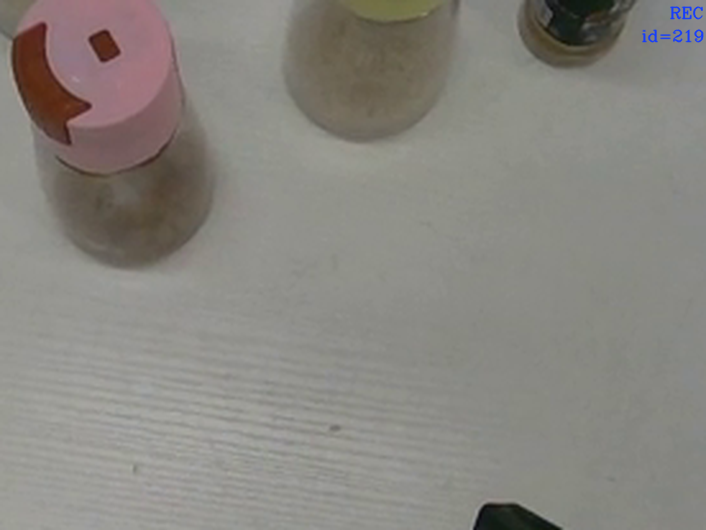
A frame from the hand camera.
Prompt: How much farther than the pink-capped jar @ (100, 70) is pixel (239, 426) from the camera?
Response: 8.0 cm

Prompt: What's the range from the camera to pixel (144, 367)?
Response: 36.5 cm

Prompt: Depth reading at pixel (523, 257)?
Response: 39.3 cm

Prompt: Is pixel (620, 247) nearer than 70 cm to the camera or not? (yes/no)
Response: yes

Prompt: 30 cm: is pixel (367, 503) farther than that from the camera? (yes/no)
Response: yes

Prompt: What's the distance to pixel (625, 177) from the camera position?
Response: 40.6 cm

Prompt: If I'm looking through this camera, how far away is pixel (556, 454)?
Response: 37.2 cm

